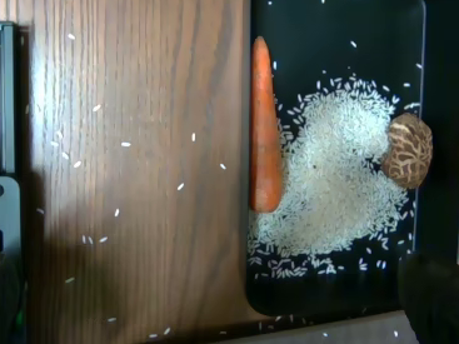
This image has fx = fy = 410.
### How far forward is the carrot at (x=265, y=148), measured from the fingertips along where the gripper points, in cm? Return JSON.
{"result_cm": 20}

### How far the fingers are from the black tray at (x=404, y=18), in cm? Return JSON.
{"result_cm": 33}

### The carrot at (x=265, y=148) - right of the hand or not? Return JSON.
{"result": true}

